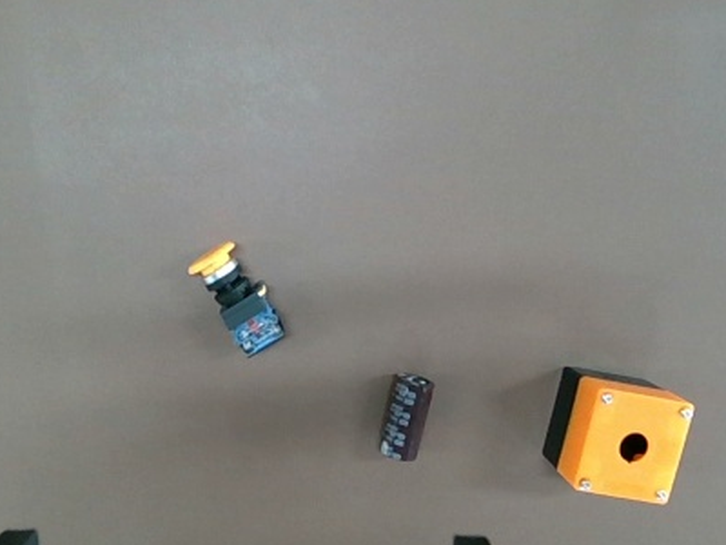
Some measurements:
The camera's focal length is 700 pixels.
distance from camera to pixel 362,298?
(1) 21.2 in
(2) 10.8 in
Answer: 1
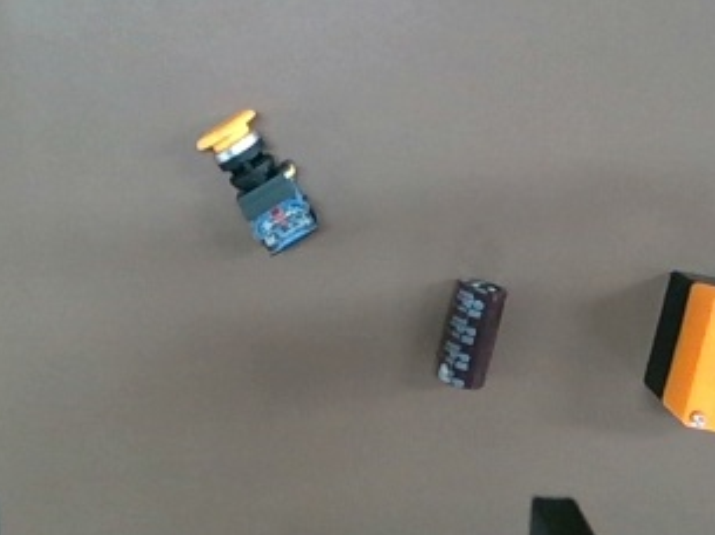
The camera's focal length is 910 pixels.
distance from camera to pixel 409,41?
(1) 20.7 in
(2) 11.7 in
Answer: 1
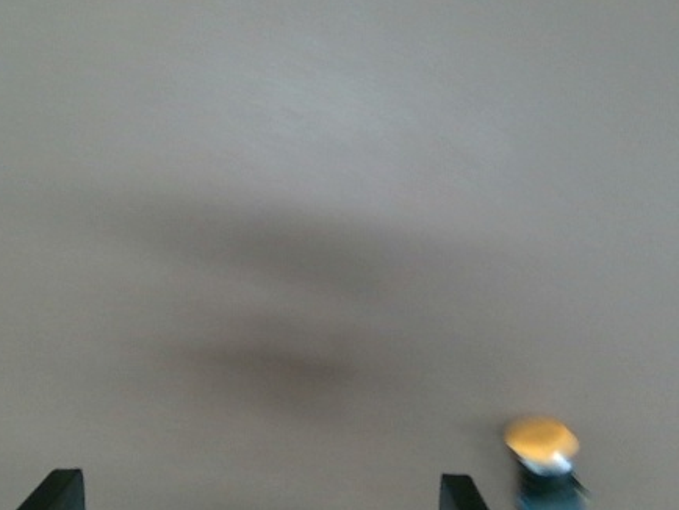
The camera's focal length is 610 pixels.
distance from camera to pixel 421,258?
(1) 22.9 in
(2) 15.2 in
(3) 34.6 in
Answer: 2
